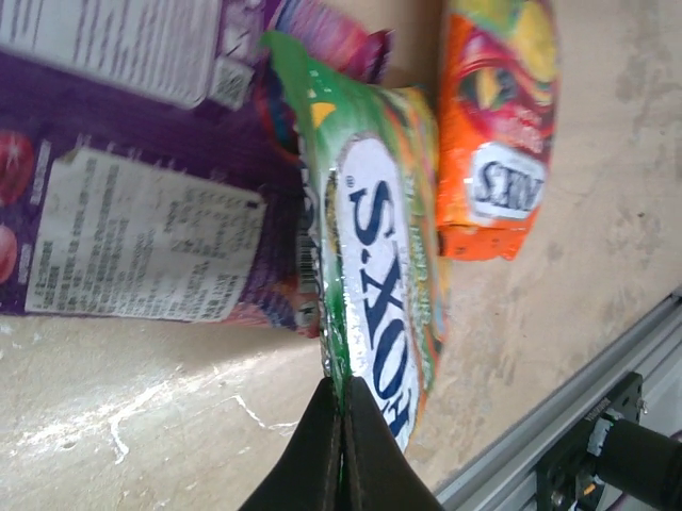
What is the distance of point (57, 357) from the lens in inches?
5.28

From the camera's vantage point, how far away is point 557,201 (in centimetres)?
30.9

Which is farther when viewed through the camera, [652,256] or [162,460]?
[652,256]

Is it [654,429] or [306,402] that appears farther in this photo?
[654,429]

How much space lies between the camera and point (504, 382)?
0.985ft

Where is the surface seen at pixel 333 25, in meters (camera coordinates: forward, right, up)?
(0.146, -0.001, 0.081)

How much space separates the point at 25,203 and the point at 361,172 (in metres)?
0.084

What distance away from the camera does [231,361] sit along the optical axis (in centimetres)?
17.1

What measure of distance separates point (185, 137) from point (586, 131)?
12.61 inches

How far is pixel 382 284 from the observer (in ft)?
0.342

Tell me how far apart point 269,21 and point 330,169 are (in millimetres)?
68

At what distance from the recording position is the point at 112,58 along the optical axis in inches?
4.09

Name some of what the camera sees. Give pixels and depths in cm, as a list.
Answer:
- purple packet [128, 213]: 11.3 cm
- green packet [378, 266]: 10.3 cm

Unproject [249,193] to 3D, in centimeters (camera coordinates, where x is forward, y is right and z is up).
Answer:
(13.1, -2.7, 1.9)

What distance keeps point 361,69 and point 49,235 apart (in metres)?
0.119

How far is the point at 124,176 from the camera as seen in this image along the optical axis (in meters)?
0.110

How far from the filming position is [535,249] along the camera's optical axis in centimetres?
30.0

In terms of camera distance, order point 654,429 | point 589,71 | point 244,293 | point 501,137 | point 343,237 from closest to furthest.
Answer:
point 343,237 < point 244,293 < point 501,137 < point 589,71 < point 654,429
